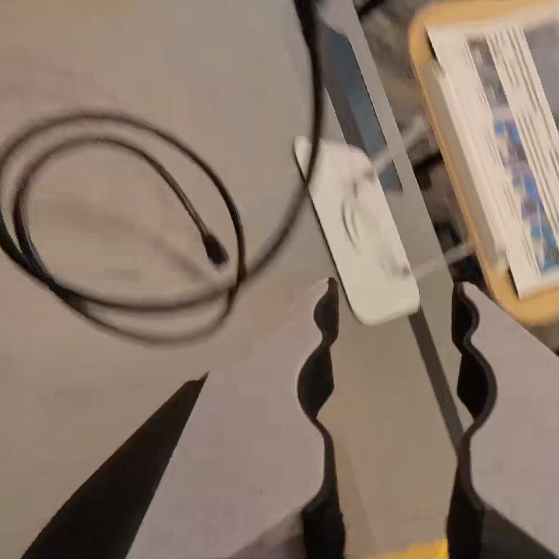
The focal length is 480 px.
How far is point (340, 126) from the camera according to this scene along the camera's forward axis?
669 mm

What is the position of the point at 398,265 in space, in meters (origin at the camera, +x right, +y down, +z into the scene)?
(0.165, -0.018, 0.637)

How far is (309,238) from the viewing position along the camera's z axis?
53.5 cm

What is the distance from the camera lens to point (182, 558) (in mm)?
64

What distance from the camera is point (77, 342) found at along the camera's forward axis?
336 mm

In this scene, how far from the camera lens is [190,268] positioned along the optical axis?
416 mm

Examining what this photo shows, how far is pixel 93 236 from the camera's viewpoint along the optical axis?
37.3cm

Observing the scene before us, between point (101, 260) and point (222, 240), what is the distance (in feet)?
0.359

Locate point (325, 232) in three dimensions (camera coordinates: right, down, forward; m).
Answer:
(0.058, -0.052, 0.555)

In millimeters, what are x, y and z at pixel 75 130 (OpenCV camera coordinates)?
(-133, -101, 397)

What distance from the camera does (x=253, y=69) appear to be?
1.891 ft

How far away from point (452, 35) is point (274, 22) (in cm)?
23.6

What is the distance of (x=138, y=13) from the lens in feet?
1.588

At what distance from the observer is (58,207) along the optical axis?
14.38 inches
